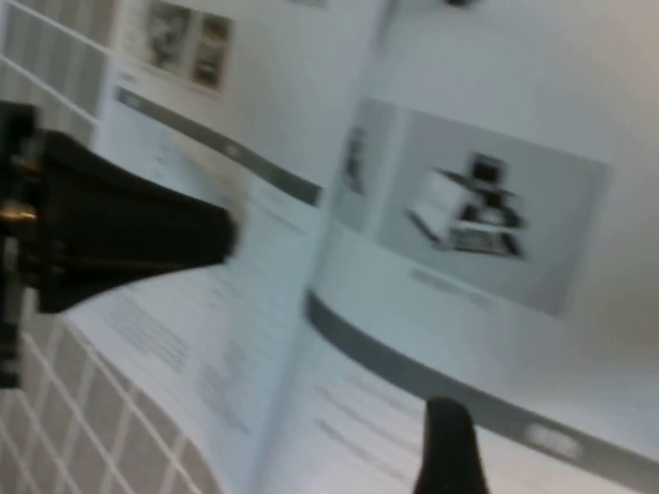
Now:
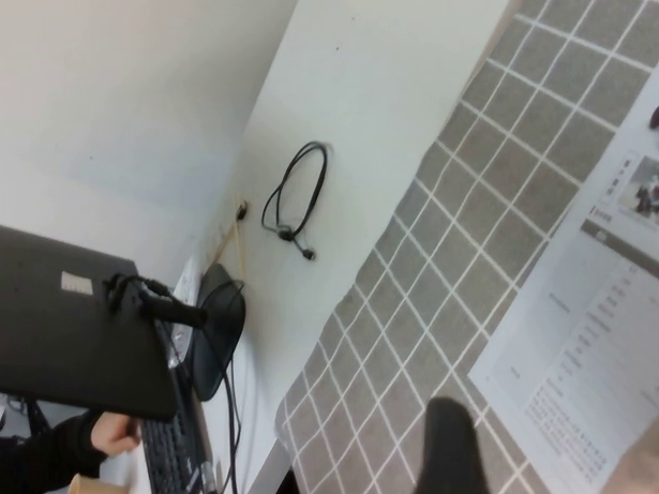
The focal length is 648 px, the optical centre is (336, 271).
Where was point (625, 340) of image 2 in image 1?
hidden
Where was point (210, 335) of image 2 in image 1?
out of view
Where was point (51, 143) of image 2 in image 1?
out of view
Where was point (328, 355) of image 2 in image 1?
out of view
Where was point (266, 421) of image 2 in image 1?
out of view
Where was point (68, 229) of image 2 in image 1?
out of view
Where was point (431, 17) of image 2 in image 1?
out of view
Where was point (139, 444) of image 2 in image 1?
out of view
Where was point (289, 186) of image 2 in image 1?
out of view
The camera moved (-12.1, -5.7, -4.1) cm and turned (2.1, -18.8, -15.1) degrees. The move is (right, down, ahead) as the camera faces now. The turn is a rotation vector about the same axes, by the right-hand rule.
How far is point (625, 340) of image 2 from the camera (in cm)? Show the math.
In image 1: hidden, so can't triangulate
Depth by eye ≈ 35.7 cm
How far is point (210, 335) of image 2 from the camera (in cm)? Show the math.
In image 1: out of view, so can't triangulate
Depth by eye ≈ 90.8 cm
